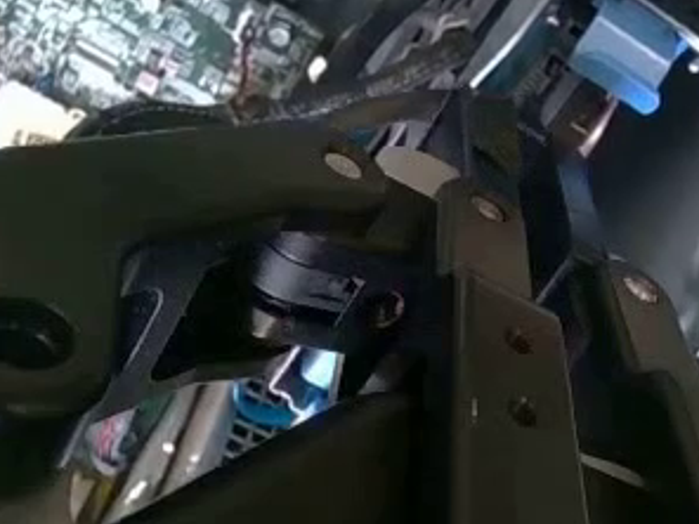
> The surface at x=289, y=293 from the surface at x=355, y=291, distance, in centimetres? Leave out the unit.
0.8
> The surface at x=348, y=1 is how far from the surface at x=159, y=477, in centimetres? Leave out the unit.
16.5
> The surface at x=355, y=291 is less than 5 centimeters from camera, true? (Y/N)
N.
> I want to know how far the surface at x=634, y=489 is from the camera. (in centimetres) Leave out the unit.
8.9
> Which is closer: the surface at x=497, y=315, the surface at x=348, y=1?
surface at x=497, y=315
